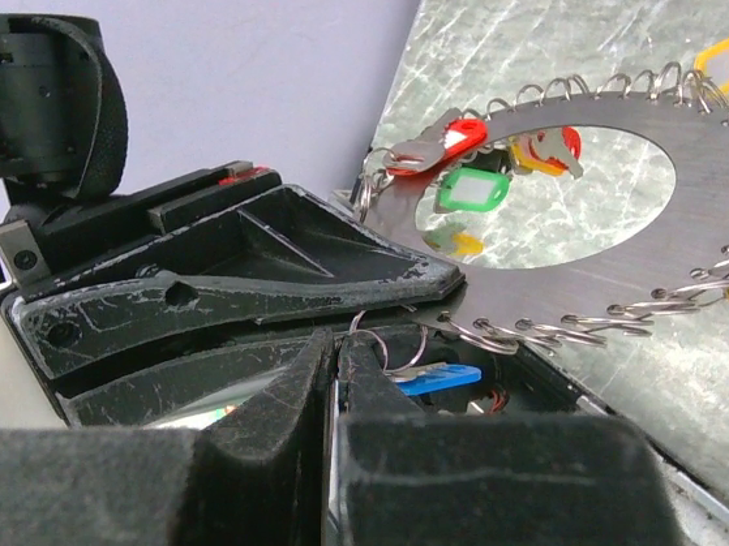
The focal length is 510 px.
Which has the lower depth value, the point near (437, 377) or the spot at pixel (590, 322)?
the spot at pixel (590, 322)
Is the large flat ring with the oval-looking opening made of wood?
No, it looks like grey metal.
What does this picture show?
A worn black gripper is next to a flat metal ring lined with small wire rings, some holding keys and coloured tags, above a pale marbled surface.
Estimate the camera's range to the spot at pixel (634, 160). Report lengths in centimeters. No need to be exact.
41 centimetres
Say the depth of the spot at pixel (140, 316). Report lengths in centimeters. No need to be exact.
15 centimetres
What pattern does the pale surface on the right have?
It has a greenish-grey marbled pattern with whitish streaks.
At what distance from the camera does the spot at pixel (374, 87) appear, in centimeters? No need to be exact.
62 centimetres
